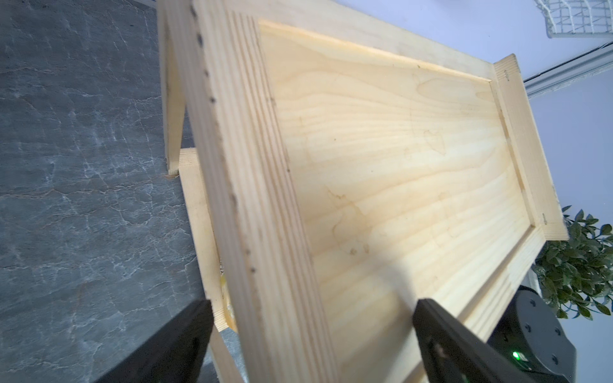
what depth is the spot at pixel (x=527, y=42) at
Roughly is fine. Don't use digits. four hundred twenty-eight millimetres
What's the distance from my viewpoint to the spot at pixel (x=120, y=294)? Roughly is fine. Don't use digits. two hundred three millimetres
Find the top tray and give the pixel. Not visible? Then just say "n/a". (x=397, y=166)
